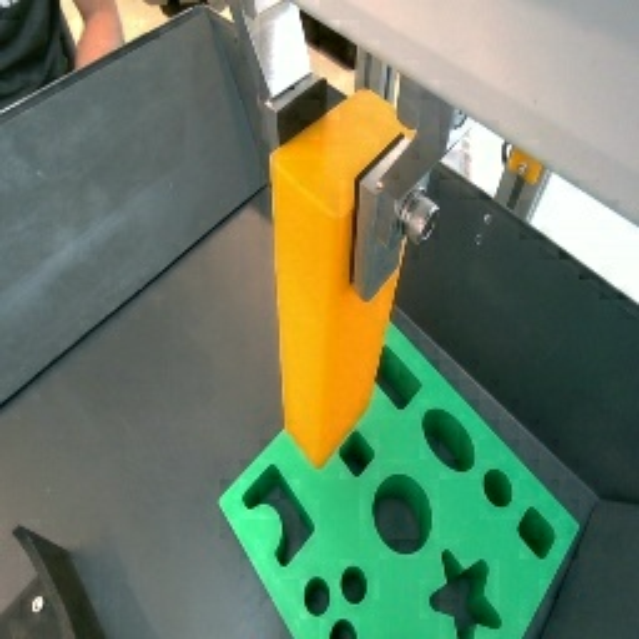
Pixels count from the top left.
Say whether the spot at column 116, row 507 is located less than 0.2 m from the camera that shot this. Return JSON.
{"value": false}
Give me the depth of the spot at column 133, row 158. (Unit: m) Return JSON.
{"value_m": 0.508}
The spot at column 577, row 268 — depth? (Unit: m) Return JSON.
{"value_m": 0.341}
